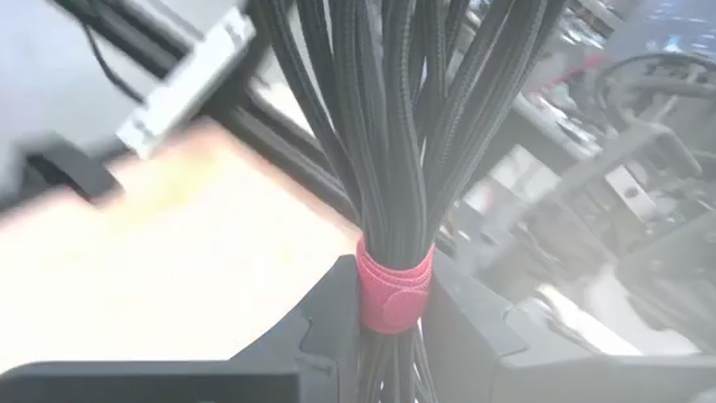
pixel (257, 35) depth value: 37 cm.
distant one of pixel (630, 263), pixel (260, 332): Pixel (260, 332).
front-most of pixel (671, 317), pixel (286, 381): Pixel (286, 381).
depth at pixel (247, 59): 38 cm.
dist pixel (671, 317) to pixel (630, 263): 3 cm.
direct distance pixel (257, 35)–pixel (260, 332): 25 cm.
